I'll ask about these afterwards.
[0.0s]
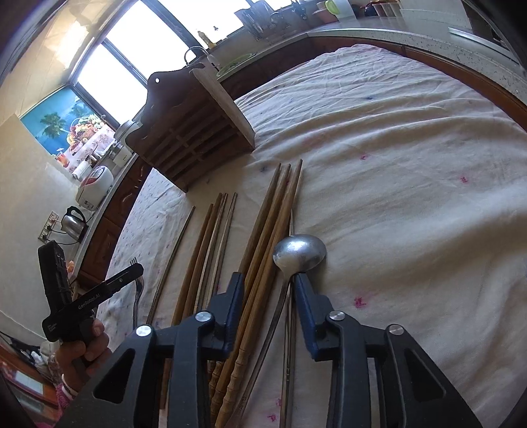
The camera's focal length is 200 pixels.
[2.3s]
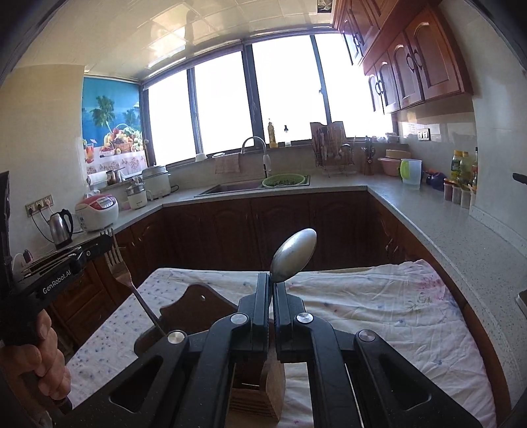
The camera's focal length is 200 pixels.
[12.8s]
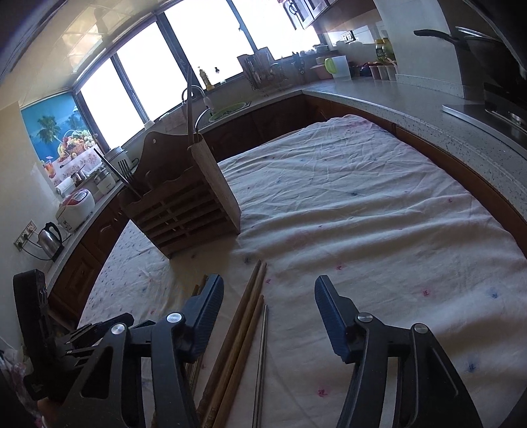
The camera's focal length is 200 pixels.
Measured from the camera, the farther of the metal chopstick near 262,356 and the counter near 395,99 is the counter.
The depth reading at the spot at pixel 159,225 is 26.8 cm.
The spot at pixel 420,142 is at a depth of 26.3 cm.
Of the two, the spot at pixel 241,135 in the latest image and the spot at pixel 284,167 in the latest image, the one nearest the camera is the spot at pixel 284,167 in the latest image.
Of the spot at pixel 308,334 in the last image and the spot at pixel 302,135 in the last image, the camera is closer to the spot at pixel 308,334 in the last image.
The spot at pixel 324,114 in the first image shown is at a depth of 21.2 cm.
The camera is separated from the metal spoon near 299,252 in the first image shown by 12.5 cm.
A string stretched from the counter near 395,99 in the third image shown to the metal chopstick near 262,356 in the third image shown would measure 58.1 cm.
